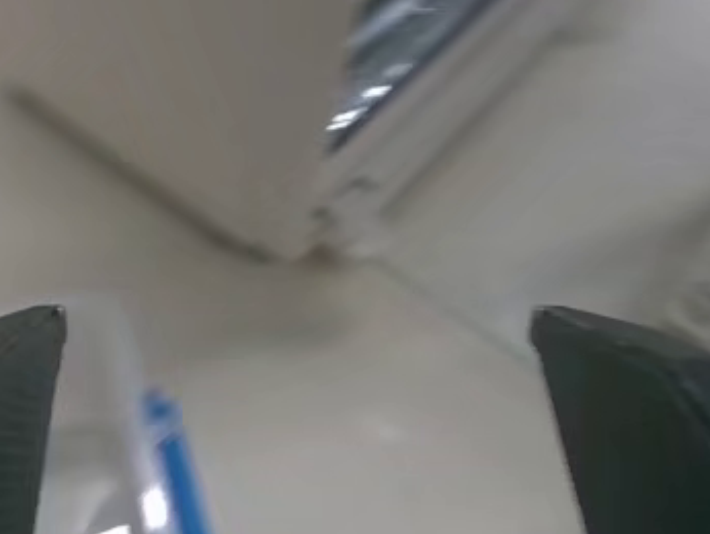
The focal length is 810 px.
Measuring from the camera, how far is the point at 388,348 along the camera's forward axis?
28.9 centimetres

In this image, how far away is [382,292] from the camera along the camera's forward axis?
0.983 feet

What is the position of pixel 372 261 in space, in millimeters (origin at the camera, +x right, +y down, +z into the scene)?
(6, -2, 305)

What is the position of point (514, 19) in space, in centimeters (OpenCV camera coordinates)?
(6.8, -10.8, 36.3)

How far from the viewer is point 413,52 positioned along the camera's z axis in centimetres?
32.3

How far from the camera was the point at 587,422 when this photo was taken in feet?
0.300

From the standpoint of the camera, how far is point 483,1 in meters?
0.356

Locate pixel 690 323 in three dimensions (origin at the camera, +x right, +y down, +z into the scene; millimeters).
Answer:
(122, 21, 314)

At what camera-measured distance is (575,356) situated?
0.310 ft

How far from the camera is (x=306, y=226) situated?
292 mm

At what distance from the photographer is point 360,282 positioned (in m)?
0.300

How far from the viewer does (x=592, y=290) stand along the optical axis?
31.6cm
